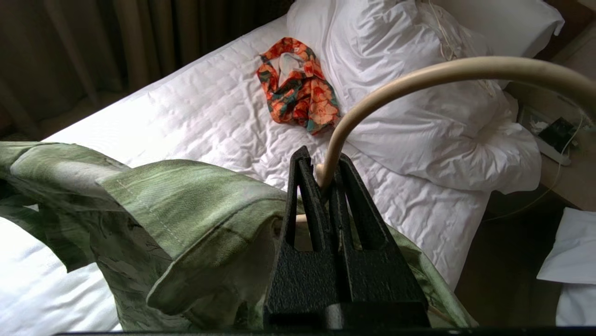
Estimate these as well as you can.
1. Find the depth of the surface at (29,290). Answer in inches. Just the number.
25.1
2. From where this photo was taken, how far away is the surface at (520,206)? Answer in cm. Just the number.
146.4
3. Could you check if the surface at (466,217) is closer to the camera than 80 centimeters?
no
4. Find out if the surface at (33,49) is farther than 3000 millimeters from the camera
no
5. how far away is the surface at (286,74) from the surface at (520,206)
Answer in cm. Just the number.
130.3
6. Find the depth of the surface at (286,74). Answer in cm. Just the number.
112.5
